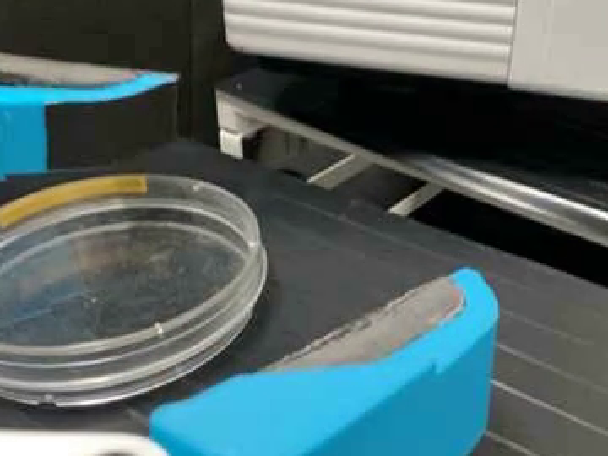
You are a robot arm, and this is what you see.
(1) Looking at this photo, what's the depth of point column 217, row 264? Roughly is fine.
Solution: ~0.24 meters
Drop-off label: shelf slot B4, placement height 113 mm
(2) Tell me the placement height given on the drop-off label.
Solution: The placement height on the label is 113 mm.
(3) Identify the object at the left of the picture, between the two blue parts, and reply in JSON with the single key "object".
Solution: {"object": "clear petri dish"}
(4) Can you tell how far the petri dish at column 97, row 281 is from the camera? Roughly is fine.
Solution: ~0.24 meters
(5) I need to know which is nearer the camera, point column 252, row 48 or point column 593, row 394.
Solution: Point column 593, row 394
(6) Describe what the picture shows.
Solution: A clear petri dish with a strip of yellowish tape on its rim sits on a dark surface between two blue gripper fingers with grey pads, with pale ridged equipment behind.
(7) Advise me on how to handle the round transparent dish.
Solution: Grip it gently by its sides and keep it level so that any lid doesn't slide off.
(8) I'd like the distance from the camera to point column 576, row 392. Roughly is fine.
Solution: ~0.19 meters
